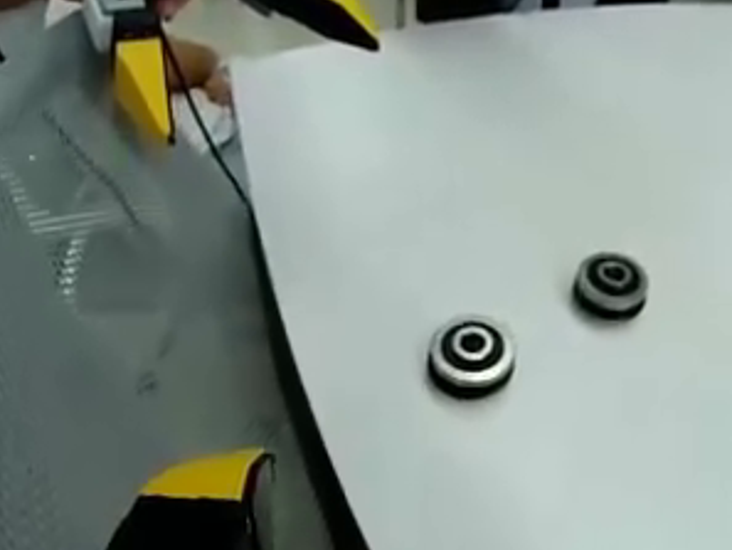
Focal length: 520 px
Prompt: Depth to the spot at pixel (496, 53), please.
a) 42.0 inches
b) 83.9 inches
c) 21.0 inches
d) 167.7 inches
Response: c)

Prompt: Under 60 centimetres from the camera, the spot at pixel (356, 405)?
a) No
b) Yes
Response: b)

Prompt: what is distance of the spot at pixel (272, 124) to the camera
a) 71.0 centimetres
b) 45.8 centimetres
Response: b)

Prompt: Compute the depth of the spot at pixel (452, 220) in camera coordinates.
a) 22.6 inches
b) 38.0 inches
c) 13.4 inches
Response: c)

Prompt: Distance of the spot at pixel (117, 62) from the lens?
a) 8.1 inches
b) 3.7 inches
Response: a)

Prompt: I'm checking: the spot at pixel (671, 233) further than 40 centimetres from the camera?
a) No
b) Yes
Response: a)

